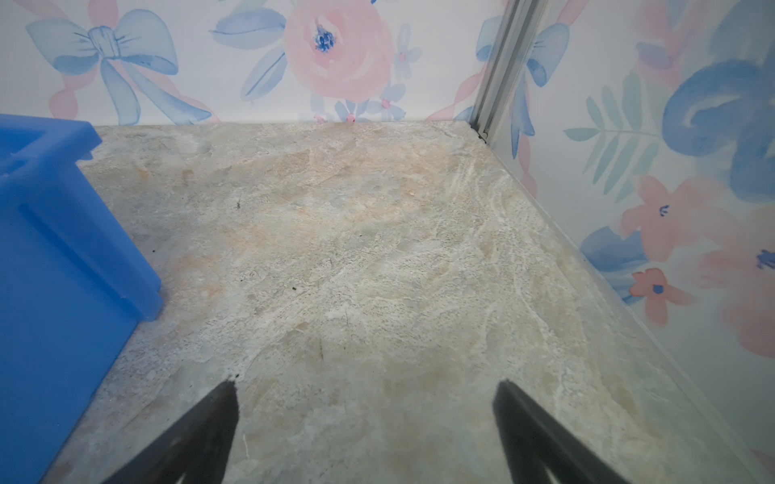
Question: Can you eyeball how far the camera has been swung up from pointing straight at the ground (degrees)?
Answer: 42°.

